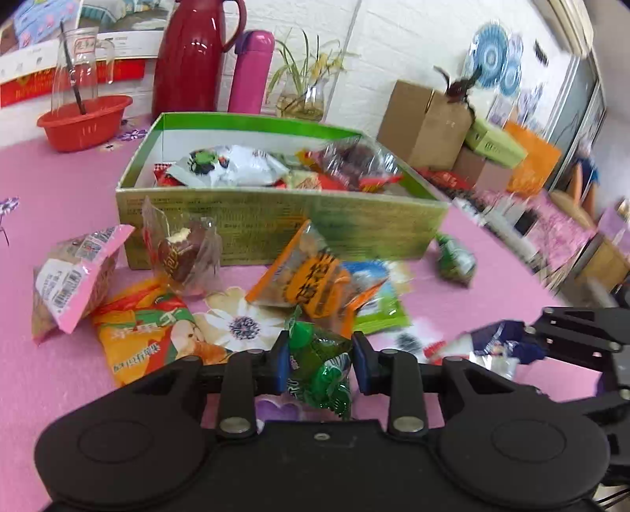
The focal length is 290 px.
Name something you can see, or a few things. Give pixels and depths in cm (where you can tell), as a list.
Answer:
- glass-vased plant (303, 94)
- red thermos jug (189, 54): 36.5 cm
- white brick wall (393, 35): 61.1 cm
- pink floral tablecloth (59, 166)

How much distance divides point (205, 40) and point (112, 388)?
52.8 cm

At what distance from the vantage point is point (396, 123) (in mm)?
778

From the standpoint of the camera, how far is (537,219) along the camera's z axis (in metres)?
0.607

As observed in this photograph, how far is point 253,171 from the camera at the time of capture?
0.242 meters

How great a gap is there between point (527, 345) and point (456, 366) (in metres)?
0.090

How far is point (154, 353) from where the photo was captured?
0.404 feet

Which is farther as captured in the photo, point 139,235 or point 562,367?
point 562,367

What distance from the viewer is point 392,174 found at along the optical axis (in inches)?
11.15

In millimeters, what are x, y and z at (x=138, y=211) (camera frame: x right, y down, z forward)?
(-119, -38, 161)

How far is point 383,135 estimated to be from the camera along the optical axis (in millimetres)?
829

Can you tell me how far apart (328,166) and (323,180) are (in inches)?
0.85

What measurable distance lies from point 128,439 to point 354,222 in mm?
210

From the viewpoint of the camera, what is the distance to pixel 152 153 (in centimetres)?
25.5

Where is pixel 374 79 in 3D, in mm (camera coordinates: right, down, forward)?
(149, -541, 699)

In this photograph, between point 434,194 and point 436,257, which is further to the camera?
point 436,257

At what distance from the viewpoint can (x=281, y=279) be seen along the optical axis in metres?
0.189

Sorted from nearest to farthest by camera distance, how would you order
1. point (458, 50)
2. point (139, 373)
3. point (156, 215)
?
point (139, 373) → point (156, 215) → point (458, 50)
